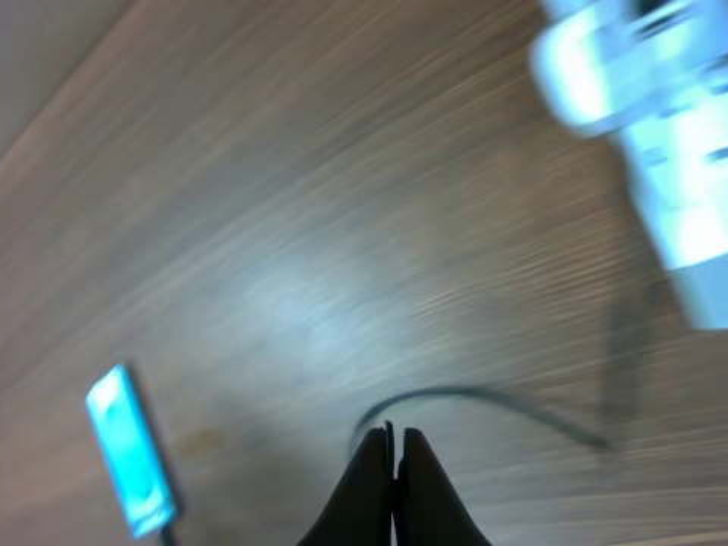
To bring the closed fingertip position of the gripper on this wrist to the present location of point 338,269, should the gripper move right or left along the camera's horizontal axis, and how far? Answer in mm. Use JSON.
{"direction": "left", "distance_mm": 22}

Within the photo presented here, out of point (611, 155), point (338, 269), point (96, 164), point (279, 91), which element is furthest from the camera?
point (96, 164)

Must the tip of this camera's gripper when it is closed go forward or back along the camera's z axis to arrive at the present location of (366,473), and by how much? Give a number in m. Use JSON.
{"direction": "back", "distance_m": 0.022}

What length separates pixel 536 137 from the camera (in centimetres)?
26.1

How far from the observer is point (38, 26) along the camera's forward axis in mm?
443

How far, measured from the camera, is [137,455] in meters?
0.447

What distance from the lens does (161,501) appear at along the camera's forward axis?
431mm

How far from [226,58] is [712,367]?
378 millimetres

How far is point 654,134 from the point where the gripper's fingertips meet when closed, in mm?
194

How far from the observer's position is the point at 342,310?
33.2 cm

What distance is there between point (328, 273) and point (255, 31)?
0.190 meters

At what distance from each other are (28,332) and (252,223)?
349mm

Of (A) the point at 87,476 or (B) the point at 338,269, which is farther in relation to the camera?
(A) the point at 87,476

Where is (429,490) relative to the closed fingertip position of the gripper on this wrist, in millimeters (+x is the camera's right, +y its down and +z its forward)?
(3, -5, -27)

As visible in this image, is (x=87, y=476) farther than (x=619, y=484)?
Yes

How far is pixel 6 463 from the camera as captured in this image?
23.15 inches

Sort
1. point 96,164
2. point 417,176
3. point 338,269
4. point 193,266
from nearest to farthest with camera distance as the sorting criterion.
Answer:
point 417,176 < point 338,269 < point 193,266 < point 96,164

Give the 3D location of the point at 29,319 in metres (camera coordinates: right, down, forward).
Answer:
(-0.361, 0.050, 0.553)

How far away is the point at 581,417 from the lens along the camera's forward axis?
0.252 metres

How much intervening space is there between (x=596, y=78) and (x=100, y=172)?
17.38 inches

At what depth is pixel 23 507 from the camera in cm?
56.8

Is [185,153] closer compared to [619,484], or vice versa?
[619,484]

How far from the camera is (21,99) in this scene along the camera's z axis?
51.9 centimetres

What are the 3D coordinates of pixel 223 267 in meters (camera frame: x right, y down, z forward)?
(-0.108, -0.004, 0.391)

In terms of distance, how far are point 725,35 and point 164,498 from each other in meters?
0.488

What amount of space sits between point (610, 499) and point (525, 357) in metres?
0.084

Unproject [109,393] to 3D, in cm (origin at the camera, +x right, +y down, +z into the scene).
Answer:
(-23.2, 11.1, 46.5)
